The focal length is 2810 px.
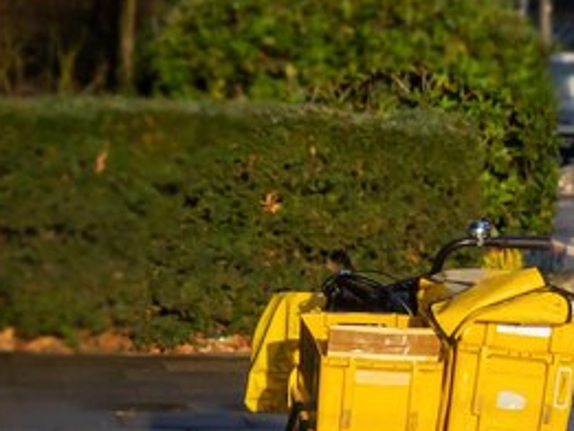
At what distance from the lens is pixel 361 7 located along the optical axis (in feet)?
53.9

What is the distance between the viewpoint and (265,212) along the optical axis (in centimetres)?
1441

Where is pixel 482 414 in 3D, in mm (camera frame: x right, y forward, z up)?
(459, 6570, -467)

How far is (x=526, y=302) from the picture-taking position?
6581 mm

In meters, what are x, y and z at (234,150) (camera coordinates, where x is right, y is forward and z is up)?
(-0.27, 14.32, 0.33)

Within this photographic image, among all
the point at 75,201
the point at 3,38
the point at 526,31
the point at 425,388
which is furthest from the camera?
the point at 3,38

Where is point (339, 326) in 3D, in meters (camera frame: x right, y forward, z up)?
(0.13, 6.68, -0.26)

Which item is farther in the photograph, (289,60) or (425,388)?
(289,60)

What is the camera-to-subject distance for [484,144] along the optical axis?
16312 millimetres

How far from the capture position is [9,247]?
46.7 feet

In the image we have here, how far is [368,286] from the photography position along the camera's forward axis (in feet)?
23.2

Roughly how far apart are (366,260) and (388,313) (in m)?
7.56

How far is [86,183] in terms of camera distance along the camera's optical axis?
14257 millimetres

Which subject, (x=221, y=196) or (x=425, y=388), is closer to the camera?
(x=425, y=388)

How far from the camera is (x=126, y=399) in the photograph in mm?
12799

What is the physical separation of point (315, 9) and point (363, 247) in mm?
2380

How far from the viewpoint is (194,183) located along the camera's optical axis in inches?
564

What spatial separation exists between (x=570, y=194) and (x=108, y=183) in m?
17.5

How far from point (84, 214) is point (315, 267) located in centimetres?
123

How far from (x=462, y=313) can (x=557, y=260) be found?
9898 mm

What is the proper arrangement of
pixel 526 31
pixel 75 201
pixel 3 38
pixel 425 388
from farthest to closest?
pixel 3 38
pixel 526 31
pixel 75 201
pixel 425 388

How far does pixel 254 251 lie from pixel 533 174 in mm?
2784

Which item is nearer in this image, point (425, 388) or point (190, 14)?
point (425, 388)
